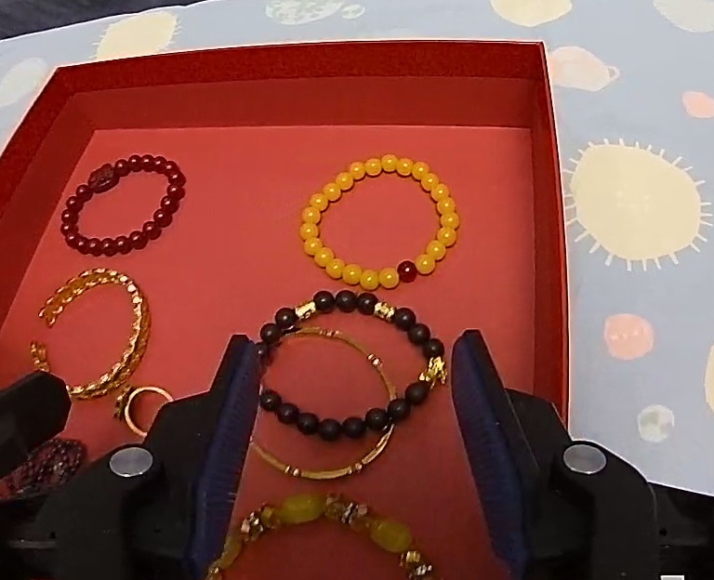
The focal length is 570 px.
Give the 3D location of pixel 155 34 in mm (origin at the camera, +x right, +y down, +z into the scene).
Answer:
(-133, -164, 335)

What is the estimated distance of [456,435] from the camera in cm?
18.9

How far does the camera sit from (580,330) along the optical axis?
7.88 inches

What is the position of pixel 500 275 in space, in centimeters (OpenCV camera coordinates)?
(5.4, -0.5, 21.5)

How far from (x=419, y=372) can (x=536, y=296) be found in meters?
0.05

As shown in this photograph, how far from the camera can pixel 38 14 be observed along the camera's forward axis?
74.3 cm

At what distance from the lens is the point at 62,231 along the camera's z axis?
256 millimetres

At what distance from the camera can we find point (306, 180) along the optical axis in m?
0.25

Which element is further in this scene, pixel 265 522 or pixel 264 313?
pixel 264 313

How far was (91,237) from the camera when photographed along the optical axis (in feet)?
0.82

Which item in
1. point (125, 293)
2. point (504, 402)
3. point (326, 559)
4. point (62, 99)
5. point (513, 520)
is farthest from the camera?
point (62, 99)

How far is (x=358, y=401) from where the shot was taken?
20.2cm

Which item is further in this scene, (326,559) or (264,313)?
(264,313)

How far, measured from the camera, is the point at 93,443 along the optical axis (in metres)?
0.21

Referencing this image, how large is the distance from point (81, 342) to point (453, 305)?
15.7 cm

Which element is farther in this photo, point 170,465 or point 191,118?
point 191,118

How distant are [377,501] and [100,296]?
0.489 ft

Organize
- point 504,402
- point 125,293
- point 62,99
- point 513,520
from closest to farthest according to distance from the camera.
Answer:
point 513,520, point 504,402, point 125,293, point 62,99

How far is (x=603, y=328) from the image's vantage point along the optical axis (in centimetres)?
19.9

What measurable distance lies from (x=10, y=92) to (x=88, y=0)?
1.695 ft

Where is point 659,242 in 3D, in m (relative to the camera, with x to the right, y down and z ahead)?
(0.123, -0.016, 0.211)

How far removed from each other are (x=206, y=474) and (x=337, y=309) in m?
0.14
